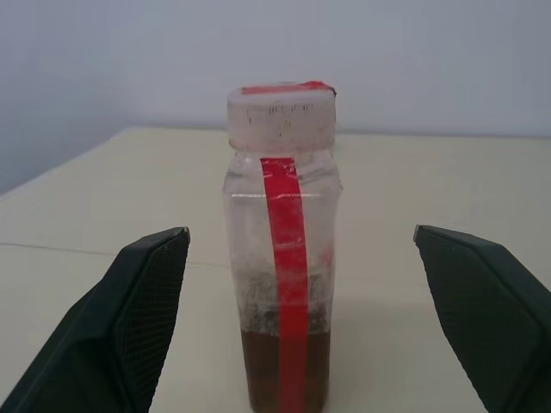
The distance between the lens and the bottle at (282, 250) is 12.0 cm.
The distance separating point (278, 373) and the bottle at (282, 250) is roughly 6.5 cm.
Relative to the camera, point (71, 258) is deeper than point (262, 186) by 18.2 cm.
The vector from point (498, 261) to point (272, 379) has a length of 11.4 cm.
